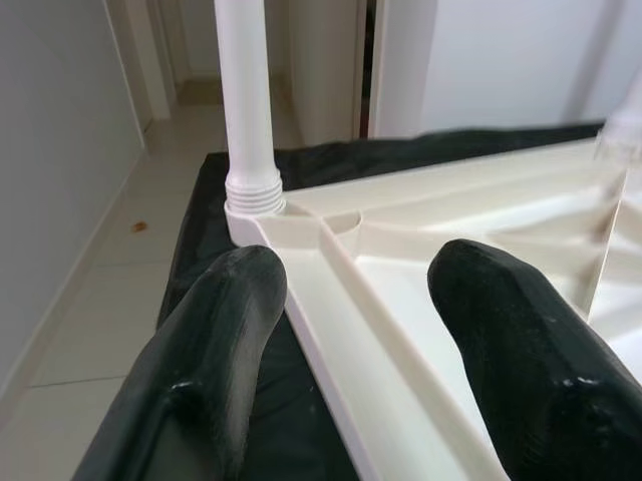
**Estimate the camera's range to the surface at (212, 344). [cm]**
6.3 centimeters

**How far does the surface at (13, 400) lie from the point of view of this shot? [cm]**
88.8 centimeters

**Is the surface at (234, 20) farther from the camera than the surface at (29, 341), or is it the other way around?**
the surface at (29, 341)

**Please report the distance between the lens and the surface at (250, 339). [cm]**
7.4 centimeters

**Work out how far the surface at (321, 294) is from the camera's viewpoint. [cm]**
27.3 centimeters

